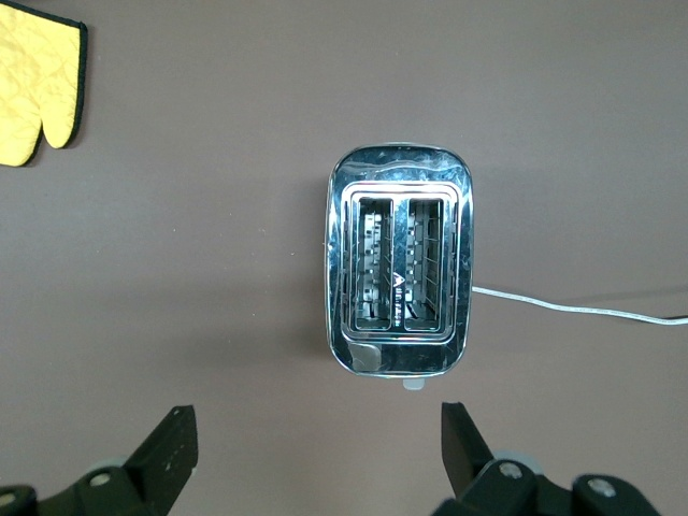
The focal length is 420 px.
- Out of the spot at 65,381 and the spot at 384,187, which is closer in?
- the spot at 384,187
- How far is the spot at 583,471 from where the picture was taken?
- 637 millimeters
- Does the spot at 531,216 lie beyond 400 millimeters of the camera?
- yes
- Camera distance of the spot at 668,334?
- 615 millimeters
